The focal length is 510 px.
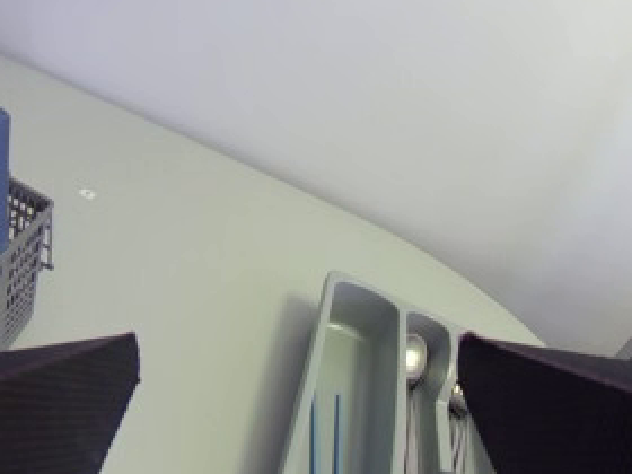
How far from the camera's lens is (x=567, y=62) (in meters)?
0.69

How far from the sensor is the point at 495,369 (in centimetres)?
8.4

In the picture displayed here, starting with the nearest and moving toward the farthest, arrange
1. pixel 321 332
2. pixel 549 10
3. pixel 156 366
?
pixel 156 366 < pixel 321 332 < pixel 549 10

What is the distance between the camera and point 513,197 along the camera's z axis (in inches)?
31.49

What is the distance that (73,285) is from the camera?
1.426 ft

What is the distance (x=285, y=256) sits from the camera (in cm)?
63.5

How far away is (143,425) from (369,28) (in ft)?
1.97

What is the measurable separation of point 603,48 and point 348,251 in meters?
0.51

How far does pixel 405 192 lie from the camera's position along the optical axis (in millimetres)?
816

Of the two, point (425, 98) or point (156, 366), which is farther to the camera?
point (425, 98)

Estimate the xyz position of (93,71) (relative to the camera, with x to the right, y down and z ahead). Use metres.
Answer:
(-0.370, -0.274, 0.767)

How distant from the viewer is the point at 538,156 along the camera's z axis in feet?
2.50

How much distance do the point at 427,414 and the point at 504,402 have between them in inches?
17.13

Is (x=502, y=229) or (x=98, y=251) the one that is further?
(x=502, y=229)

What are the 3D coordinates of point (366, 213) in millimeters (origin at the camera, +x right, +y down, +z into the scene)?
(83, -39, 839)

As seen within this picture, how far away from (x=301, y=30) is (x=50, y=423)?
72.7 cm

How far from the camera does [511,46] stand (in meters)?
0.69
